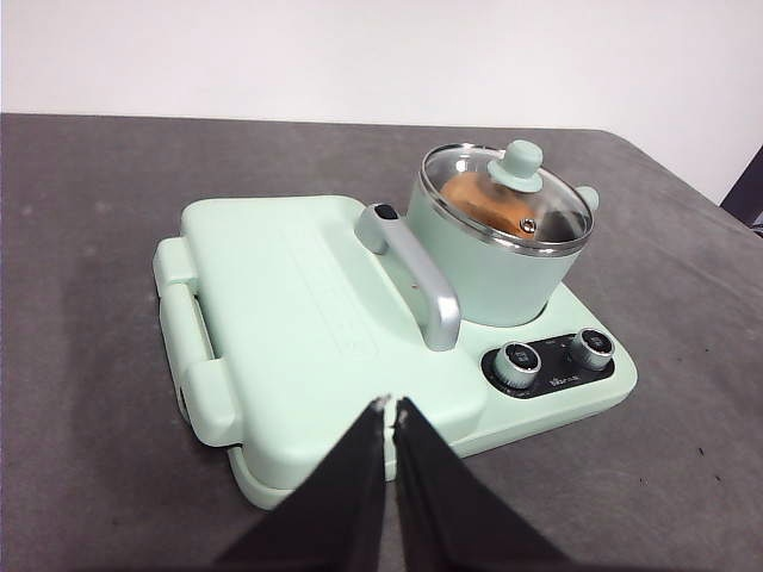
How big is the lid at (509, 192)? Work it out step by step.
Real size ≈ 15.4 cm
Edge pixels: (422, 168), (592, 215)
Size in the image = √((592 - 422)² + (215 - 168)²) = 176 px
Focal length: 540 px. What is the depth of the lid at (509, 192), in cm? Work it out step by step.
Depth = focal length · real size / size in the image = 540 · 15.4 / 176 = 47.2 cm
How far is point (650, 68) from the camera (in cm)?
105.3
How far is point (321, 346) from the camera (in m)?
0.356
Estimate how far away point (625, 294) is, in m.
0.667
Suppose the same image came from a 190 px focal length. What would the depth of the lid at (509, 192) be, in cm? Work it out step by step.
Depth = focal length · real size / size in the image = 190 · 15.4 / 176 = 16.6 cm
